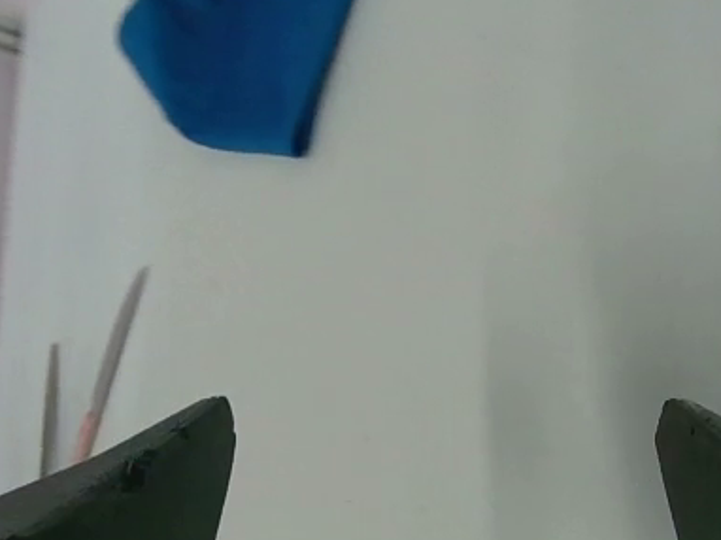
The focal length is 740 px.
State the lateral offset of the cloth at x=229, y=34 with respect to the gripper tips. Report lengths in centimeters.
Left by 12 cm.

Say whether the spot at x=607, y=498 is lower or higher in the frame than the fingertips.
Lower.

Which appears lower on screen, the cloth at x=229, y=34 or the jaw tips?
The jaw tips.

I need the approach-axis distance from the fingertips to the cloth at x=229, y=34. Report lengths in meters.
About 0.31 m.

